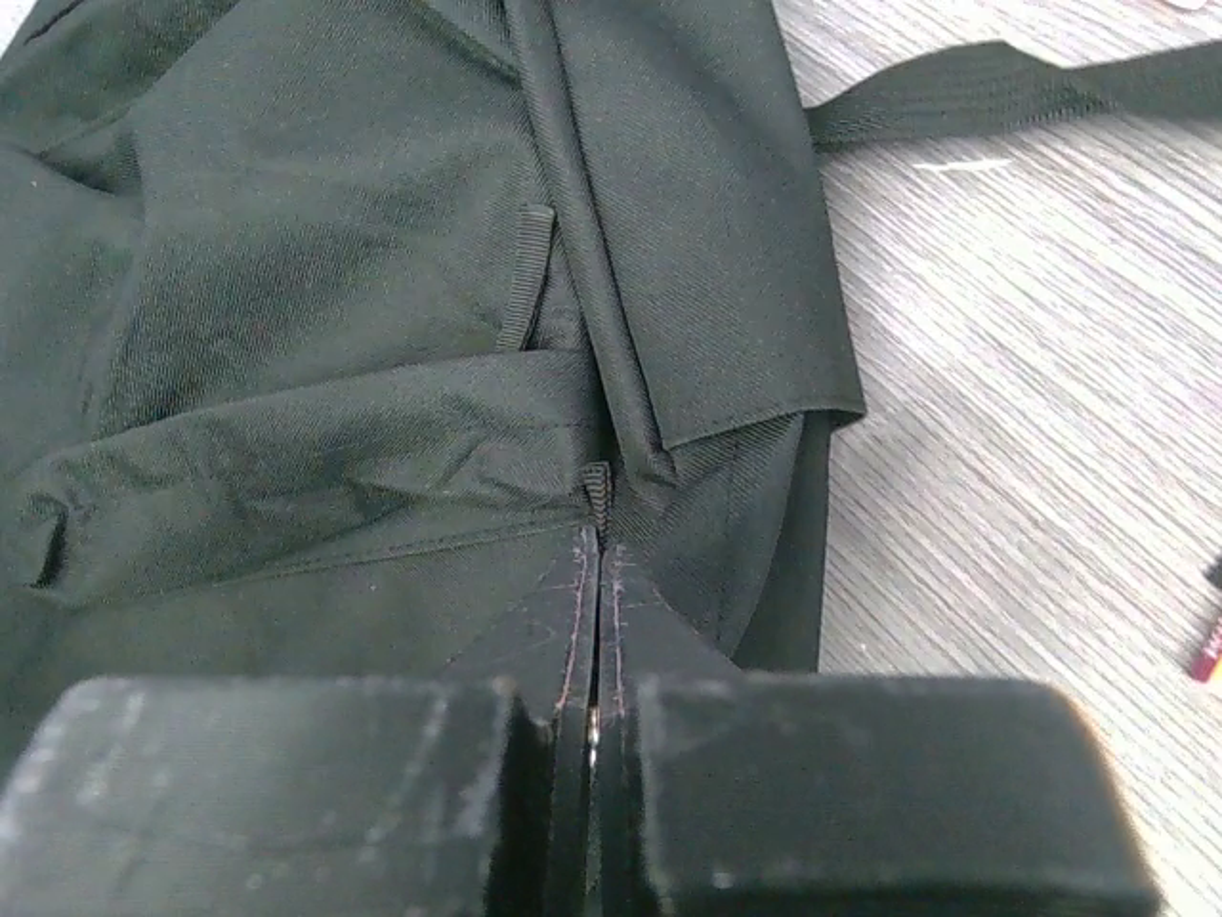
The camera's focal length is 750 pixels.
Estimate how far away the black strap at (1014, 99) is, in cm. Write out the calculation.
Actual size ≈ 2.1 cm
Endpoints: (1011, 46), (1017, 128)
Size in pixels = √((1017 - 1011)² + (128 - 46)²) = 82 px
Distance = focal length · actual size / size in pixels = 750 · 2.1 / 82 = 19.2 cm
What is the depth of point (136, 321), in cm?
24.6
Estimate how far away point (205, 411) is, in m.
0.234
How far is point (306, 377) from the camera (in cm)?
25.1
